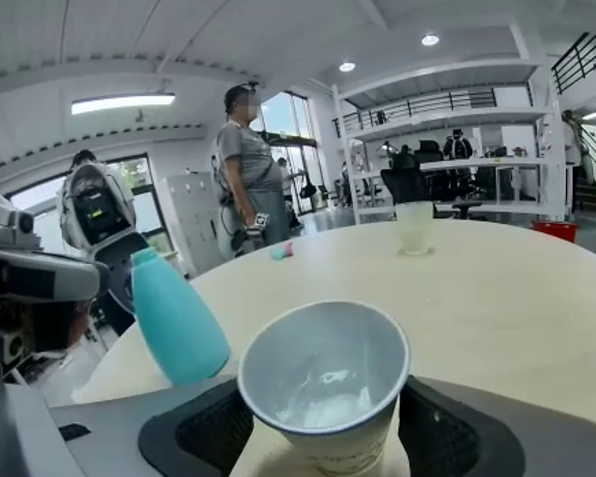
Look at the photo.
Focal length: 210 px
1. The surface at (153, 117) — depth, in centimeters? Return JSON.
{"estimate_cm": 302.8}
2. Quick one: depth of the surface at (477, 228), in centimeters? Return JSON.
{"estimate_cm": 45.7}
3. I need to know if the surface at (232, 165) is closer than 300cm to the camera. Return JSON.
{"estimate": true}
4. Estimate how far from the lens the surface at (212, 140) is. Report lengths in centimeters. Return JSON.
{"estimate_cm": 439.4}
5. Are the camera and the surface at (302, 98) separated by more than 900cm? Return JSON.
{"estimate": false}
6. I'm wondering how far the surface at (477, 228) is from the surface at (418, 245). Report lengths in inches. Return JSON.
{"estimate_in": 10.5}
